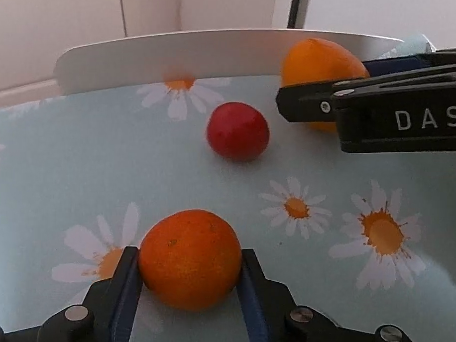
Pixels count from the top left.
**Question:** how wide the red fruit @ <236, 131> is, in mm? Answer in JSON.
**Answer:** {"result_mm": 33}

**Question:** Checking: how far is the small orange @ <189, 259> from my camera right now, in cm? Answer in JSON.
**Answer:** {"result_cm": 9.9}

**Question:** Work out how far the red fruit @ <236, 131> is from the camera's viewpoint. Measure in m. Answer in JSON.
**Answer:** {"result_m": 0.148}

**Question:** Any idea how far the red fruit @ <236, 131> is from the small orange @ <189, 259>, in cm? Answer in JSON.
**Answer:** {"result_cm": 7.3}

